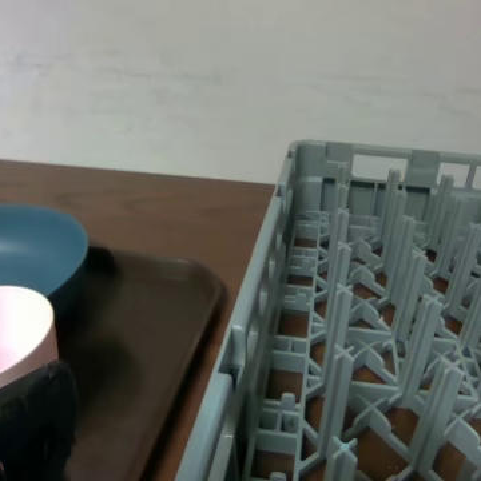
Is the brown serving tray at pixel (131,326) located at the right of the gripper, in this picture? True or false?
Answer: false
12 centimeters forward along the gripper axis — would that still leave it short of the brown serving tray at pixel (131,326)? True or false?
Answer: true
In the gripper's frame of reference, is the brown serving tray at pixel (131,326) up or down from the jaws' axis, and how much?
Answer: down 14.0 centimeters
